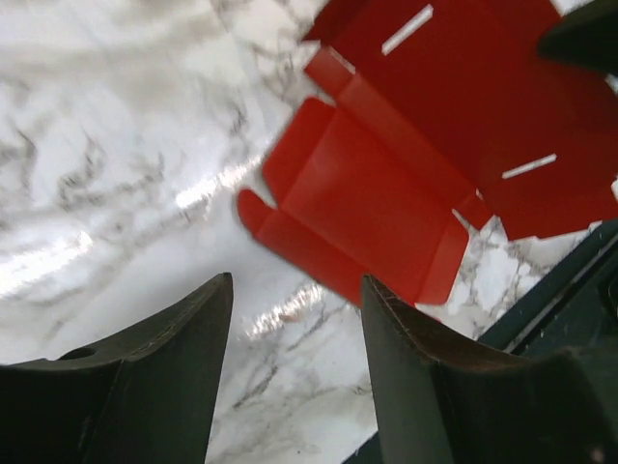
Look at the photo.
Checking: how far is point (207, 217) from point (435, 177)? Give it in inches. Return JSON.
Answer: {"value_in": 6.5}
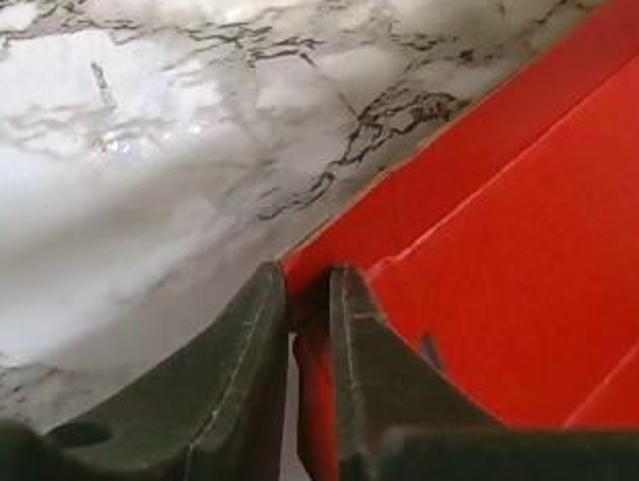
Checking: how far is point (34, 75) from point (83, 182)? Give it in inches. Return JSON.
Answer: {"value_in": 0.9}
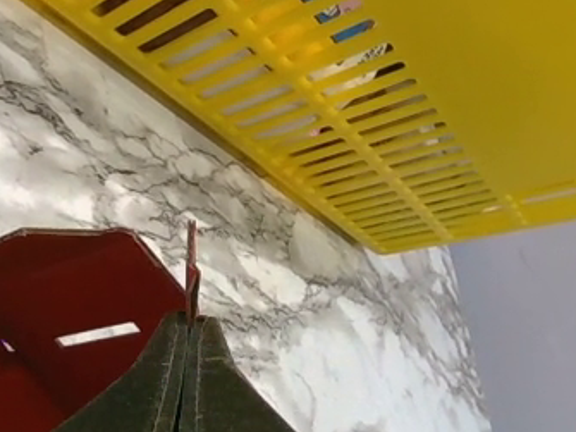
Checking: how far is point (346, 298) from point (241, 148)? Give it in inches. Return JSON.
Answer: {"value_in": 6.0}
